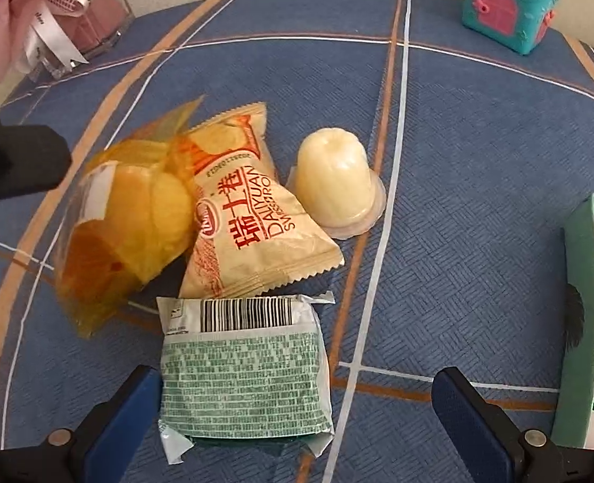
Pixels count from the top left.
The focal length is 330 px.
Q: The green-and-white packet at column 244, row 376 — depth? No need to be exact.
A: 99 mm
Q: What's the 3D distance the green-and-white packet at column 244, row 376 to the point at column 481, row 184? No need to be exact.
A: 143 mm
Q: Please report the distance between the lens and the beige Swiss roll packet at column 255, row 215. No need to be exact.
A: 122 mm
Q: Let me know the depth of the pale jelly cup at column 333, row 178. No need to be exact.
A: 128 mm
